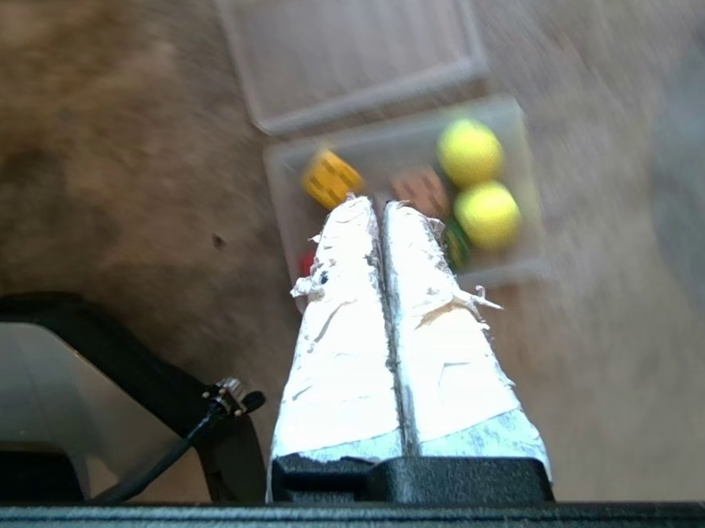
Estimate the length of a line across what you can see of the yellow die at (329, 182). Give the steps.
Actual size ≈ 5.1 cm
Edges: (316, 199), (345, 163)
Size in pixels = √((345 − 316)² + (199 − 163)²) = 46 px
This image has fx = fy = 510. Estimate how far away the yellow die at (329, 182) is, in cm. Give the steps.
Distance = focal length × actual size ÷ size in pixels = 510 × 5.1 ÷ 46 = 56.5 cm
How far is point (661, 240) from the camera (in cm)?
61.3
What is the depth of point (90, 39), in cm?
59.1
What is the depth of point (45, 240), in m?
0.613
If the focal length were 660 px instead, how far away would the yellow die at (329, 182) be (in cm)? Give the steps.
Distance = focal length × actual size ÷ size in pixels = 660 × 5.1 ÷ 46 = 73.2 cm
